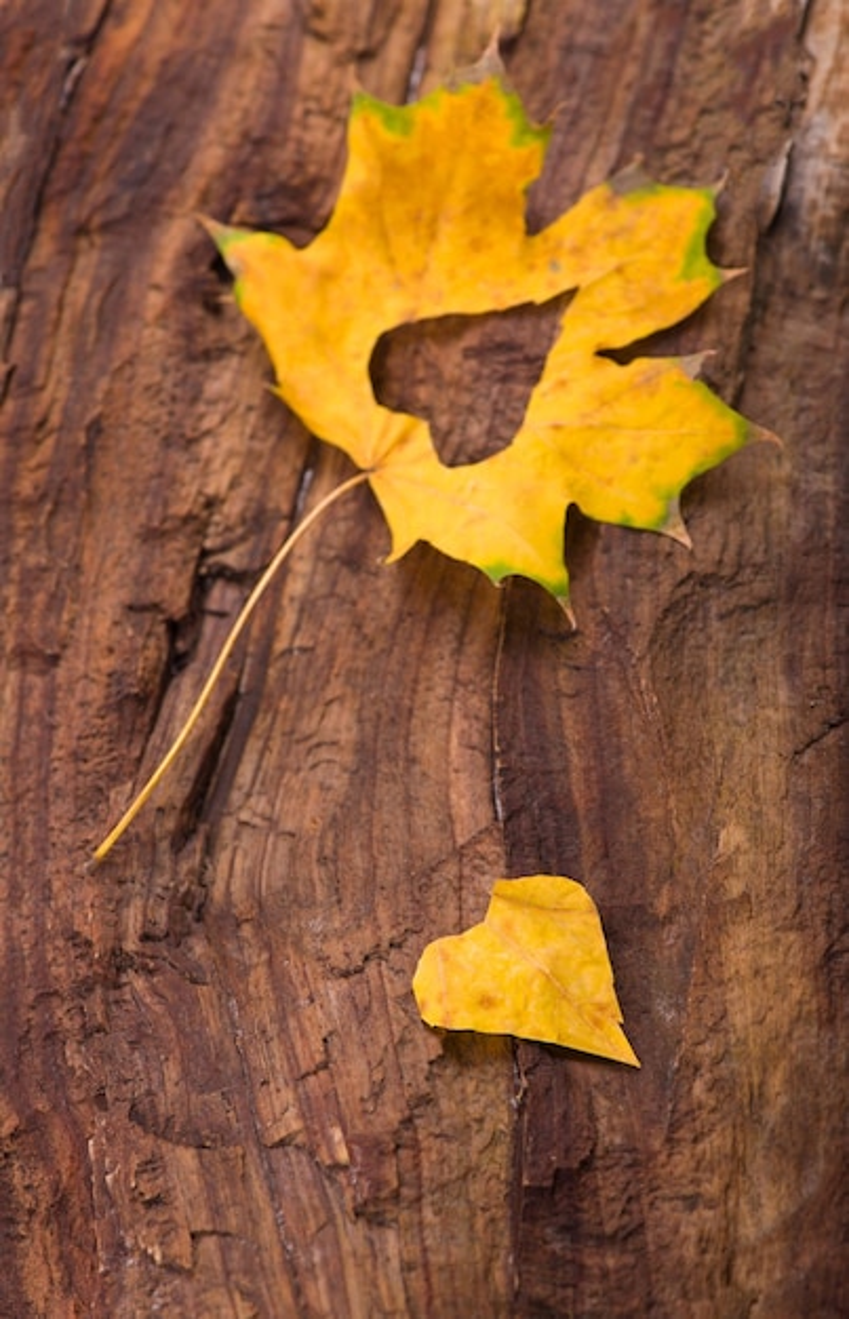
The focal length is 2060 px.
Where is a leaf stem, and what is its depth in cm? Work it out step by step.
Position in the image: (222, 662)
Opposite edges: (100, 860), (361, 473)
Span in the image = √((361 - 100)² + (860 - 473)²) = 467 px
Physical span ≈ 9.9 cm
Distance from the camera = focal length · physical span / span in the image = 2060 · 9.9 / 467 = 43.7 cm
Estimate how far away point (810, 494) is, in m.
0.436
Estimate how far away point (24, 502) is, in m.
0.452
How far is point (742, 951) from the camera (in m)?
0.401
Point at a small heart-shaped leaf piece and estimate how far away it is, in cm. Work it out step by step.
Position in the image: (527, 972)
Opposite edges: (422, 955), (611, 985)
Span in the image = √((611 - 422)² + (985 - 955)²) = 191 px
Physical span ≈ 3.7 cm
Distance from the camera = focal length · physical span / span in the image = 2060 · 3.7 / 191 = 39.9 cm
